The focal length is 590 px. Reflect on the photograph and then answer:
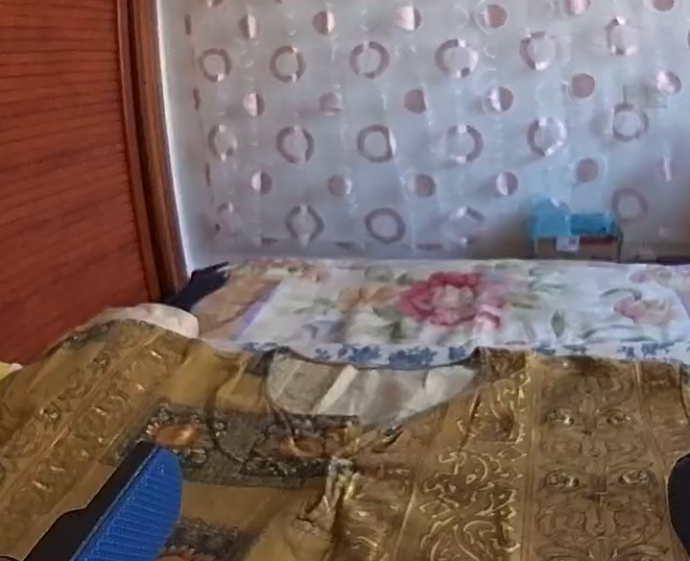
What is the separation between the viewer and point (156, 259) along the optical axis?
4.895ft

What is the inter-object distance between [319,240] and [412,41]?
33.16 inches

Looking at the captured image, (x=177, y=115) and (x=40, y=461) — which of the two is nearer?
(x=40, y=461)

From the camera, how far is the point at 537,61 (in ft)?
6.254

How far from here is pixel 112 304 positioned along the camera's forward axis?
130.8 cm

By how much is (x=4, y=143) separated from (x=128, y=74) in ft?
1.453

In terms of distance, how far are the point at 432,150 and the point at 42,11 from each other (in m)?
1.451

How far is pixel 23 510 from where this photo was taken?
33.7 cm

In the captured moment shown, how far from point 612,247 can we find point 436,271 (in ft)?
2.380

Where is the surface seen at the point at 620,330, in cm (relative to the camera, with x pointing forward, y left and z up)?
(107.4, -53.9, -10.1)

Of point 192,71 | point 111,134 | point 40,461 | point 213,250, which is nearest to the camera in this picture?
point 40,461

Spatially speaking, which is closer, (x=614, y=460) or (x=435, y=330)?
(x=614, y=460)

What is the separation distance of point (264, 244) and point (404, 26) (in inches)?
40.15

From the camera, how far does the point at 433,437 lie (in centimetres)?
37.7

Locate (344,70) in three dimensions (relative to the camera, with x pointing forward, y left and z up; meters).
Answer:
(2.095, 0.017, 0.772)

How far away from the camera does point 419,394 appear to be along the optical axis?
432mm

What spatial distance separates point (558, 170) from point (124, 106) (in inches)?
58.03

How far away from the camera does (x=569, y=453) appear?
340 mm

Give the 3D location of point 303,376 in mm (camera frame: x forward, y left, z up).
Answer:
(497, 36, -80)

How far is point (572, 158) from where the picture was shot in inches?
78.06

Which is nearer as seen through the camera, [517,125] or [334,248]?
[517,125]

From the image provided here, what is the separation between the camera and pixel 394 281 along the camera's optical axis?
144.9 cm

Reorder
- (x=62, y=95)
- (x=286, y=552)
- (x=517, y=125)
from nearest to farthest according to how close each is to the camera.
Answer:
(x=286, y=552), (x=62, y=95), (x=517, y=125)
